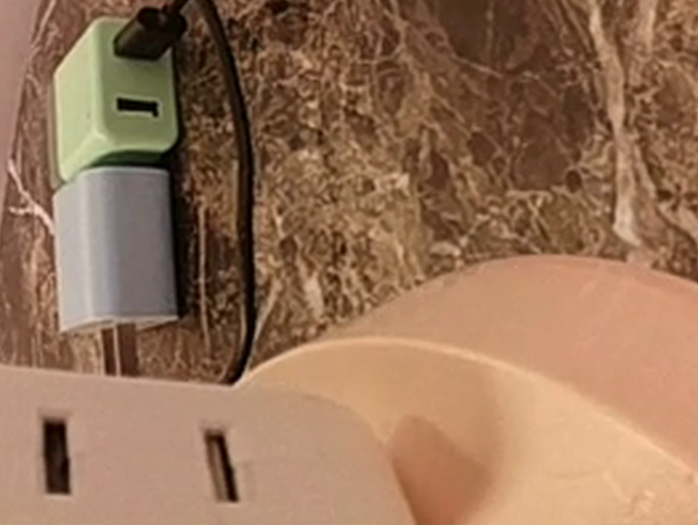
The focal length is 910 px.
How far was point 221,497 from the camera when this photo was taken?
0.226ft

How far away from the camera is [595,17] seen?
12.9cm

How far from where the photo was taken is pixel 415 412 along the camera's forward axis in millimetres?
82

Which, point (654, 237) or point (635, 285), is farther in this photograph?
point (654, 237)

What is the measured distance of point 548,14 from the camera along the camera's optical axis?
137mm

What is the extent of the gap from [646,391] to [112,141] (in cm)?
19.6

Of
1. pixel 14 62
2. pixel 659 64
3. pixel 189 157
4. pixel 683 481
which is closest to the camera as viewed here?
pixel 683 481

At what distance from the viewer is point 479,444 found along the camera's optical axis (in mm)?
78

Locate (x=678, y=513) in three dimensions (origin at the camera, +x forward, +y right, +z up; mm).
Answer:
(65, 25, -19)

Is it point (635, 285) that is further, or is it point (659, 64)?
point (659, 64)

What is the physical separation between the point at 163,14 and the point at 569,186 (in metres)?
0.140

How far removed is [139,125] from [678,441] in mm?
203

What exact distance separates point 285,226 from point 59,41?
8.14 inches

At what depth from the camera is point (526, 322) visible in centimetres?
8.0

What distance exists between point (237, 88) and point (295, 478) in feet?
0.530

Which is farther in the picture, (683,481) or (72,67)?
(72,67)

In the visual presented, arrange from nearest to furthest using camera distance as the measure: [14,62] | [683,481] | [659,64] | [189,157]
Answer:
1. [683,481]
2. [659,64]
3. [189,157]
4. [14,62]

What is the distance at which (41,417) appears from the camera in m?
0.068

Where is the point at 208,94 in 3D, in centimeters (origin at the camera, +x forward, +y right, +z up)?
(23.7, -3.8, 4.5)

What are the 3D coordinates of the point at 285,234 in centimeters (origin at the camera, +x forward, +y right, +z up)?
(20.3, -1.4, 0.6)

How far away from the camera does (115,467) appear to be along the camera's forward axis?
2.62 inches

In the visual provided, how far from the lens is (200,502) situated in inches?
2.65

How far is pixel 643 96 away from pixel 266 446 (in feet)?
0.258
